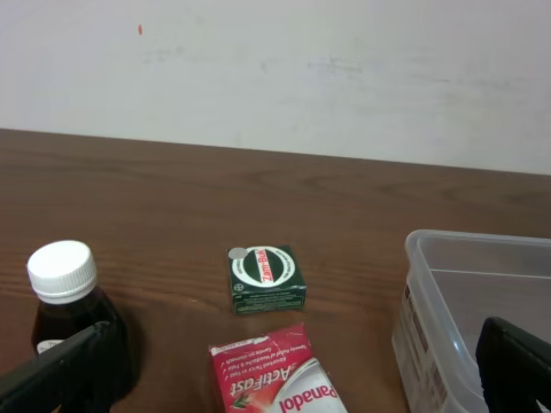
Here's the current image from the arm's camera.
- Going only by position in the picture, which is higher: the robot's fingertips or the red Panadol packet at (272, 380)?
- the robot's fingertips
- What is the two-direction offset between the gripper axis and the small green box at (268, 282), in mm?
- 20mm left; 128mm down
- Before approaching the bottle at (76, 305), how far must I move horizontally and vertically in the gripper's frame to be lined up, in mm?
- 117mm left; 65mm down
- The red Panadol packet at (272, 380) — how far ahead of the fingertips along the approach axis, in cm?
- 9.1cm
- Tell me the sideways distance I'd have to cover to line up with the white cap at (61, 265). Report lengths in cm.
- 12.0cm left
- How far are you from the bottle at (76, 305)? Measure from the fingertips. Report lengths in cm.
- 15.9cm
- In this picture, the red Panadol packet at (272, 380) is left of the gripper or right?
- left
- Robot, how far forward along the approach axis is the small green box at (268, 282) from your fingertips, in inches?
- 7.4in
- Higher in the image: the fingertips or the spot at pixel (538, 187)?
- the spot at pixel (538, 187)
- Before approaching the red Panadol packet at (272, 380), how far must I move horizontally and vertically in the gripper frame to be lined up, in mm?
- 11mm left; 128mm down
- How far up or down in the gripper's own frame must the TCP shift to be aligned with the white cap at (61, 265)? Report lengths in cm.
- 4.1cm down
